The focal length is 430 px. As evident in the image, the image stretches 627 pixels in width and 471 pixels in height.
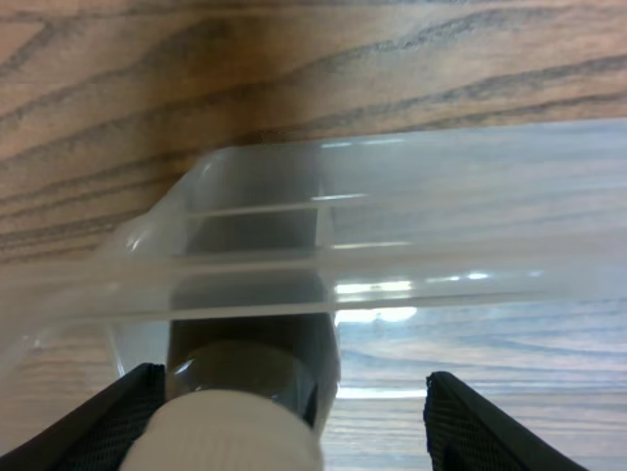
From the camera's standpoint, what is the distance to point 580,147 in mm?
142

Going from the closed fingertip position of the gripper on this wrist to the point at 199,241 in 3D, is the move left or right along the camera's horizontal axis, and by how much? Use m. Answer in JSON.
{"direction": "left", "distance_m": 0.036}

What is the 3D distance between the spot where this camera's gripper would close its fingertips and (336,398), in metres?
0.104

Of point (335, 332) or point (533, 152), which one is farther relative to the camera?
point (335, 332)

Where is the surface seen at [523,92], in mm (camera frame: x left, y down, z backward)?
(-65, -44, -134)

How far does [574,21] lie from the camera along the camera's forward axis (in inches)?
4.96

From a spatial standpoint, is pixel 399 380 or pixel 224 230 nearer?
pixel 224 230

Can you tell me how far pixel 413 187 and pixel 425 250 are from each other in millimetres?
25

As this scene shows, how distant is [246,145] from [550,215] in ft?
0.357

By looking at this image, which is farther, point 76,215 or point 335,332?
point 335,332

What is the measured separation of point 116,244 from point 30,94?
57 millimetres

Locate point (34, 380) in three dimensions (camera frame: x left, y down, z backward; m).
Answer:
(0.125, 0.065, -0.183)

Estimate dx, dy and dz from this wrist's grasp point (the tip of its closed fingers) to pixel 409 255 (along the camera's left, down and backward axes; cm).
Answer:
(-4.1, -2.7, -6.3)

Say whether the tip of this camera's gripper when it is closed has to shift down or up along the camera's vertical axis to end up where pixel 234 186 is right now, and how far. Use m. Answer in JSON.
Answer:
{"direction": "up", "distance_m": 0.051}

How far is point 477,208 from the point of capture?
15.1cm

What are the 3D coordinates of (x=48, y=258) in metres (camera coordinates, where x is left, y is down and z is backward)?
(0.102, 0.009, -0.158)

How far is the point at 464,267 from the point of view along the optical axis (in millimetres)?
160

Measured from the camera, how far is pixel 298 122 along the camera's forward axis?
13.8 centimetres

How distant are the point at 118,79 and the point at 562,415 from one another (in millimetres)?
227

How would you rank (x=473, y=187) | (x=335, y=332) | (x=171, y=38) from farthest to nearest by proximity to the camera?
(x=335, y=332)
(x=473, y=187)
(x=171, y=38)

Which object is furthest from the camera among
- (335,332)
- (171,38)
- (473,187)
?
(335,332)

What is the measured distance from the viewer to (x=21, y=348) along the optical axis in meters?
0.174

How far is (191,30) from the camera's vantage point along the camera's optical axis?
0.125m

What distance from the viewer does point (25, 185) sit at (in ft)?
0.476

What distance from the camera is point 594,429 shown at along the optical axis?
7.88 inches

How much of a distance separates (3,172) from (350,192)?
12.2 centimetres

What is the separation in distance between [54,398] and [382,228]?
6.54 inches
